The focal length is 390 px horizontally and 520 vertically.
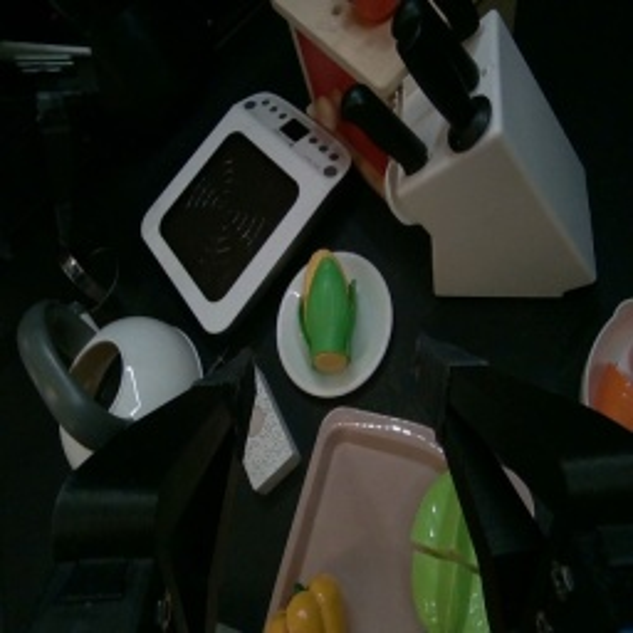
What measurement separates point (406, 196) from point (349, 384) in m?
0.12

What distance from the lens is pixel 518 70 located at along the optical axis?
232 mm

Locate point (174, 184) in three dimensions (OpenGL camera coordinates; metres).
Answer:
(-0.153, 0.104, -0.411)

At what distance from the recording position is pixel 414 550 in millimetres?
242

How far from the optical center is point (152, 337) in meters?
0.32

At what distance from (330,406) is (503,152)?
185 mm

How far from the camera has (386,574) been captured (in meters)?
0.26

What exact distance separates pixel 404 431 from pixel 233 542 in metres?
0.14

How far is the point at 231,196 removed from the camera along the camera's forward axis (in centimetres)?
38.4

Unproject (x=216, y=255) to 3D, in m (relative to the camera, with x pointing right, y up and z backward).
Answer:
(-0.095, 0.041, -0.362)

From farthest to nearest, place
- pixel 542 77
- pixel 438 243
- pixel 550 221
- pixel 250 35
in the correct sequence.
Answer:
pixel 250 35, pixel 542 77, pixel 438 243, pixel 550 221

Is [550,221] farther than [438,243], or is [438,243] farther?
[438,243]

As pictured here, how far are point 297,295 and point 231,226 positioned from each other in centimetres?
8.4

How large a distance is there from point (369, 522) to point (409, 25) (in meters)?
0.23

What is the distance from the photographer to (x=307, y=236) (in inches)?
14.14

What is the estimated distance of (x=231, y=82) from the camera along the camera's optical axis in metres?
0.51

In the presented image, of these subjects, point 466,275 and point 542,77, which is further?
point 542,77

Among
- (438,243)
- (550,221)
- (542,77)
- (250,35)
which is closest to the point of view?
(550,221)

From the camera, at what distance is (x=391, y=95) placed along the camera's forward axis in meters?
0.26

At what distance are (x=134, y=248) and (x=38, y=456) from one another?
18.9 cm

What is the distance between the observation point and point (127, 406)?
0.956ft

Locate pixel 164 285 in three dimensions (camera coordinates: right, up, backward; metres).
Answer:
(-0.165, 0.023, -0.414)

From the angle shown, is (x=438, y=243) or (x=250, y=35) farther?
(x=250, y=35)
